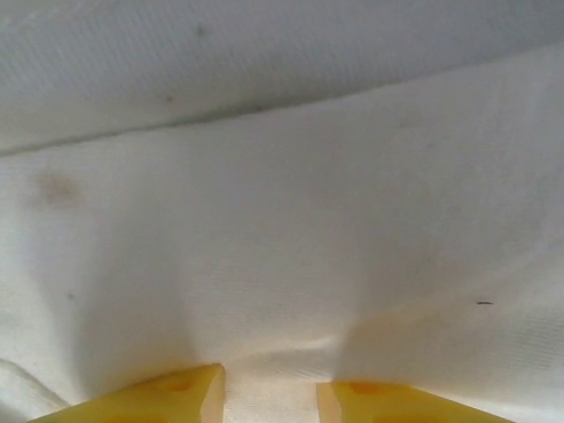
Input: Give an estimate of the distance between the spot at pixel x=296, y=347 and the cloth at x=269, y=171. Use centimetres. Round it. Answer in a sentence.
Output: A string stretched from the spot at pixel x=296, y=347 to the cloth at x=269, y=171 would measure 4 centimetres.
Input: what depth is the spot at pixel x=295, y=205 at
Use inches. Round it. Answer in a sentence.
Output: Looking through the camera, the spot at pixel x=295, y=205 is about 3 inches away.
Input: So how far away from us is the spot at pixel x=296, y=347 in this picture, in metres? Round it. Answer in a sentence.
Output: The spot at pixel x=296, y=347 appears at a camera distance of 0.09 metres.
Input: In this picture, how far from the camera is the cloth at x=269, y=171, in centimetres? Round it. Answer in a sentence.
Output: Along the camera's viewing axis, the cloth at x=269, y=171 is 7 centimetres out.
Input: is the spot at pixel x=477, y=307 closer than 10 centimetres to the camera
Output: yes
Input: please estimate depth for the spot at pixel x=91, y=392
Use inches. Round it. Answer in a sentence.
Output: From the lens, the spot at pixel x=91, y=392 is about 4 inches away.
